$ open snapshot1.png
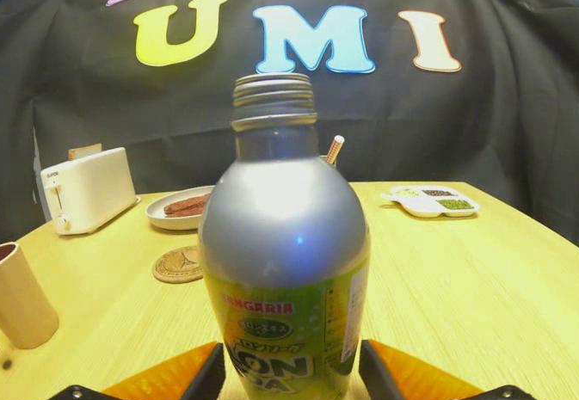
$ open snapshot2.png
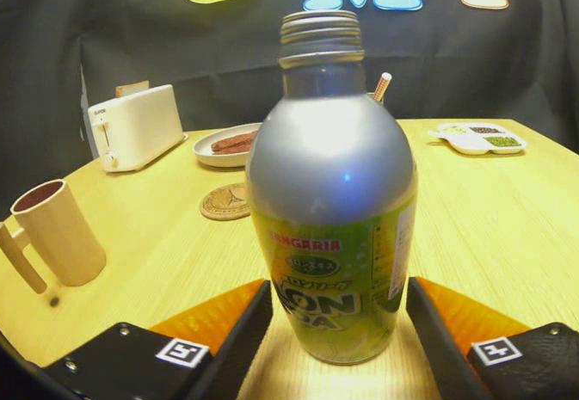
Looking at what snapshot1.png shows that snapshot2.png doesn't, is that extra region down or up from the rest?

up

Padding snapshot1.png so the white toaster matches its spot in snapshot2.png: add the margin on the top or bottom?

bottom

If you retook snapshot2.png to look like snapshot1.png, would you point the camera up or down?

up

